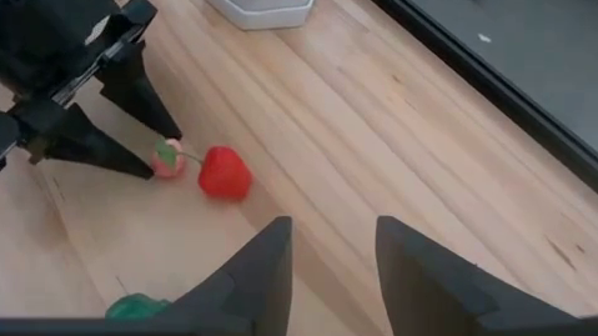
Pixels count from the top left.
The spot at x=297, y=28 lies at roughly 0.432 m from the camera.
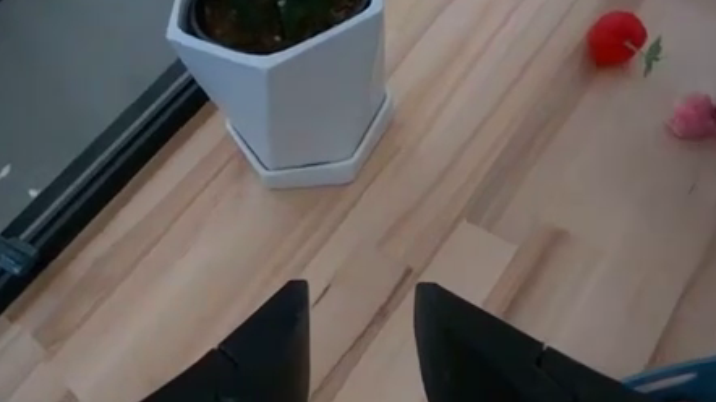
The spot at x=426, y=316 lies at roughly 0.098 m from the camera.
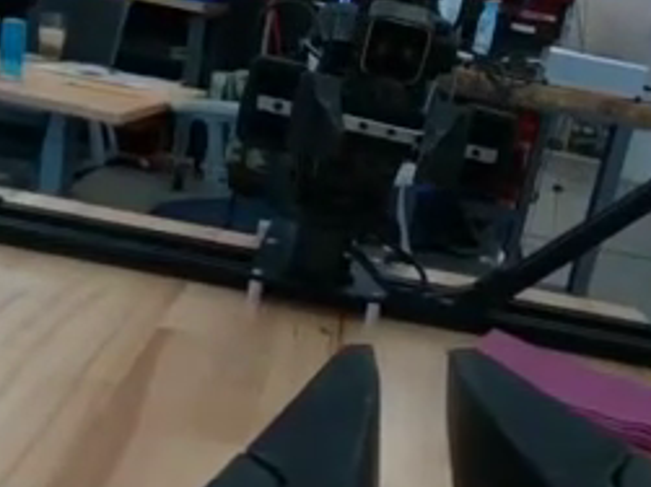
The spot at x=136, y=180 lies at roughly 3.630 m from the camera.
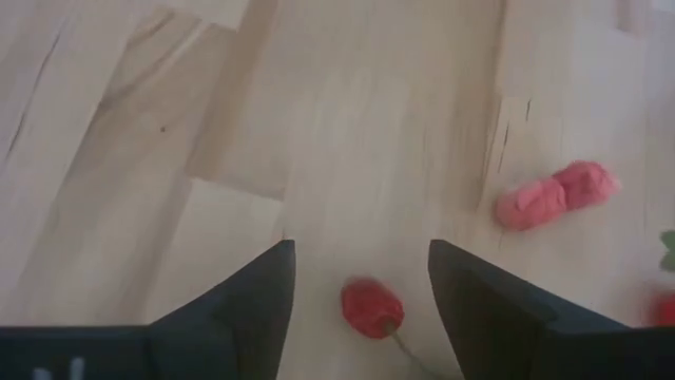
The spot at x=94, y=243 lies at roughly 0.142 m from the camera.
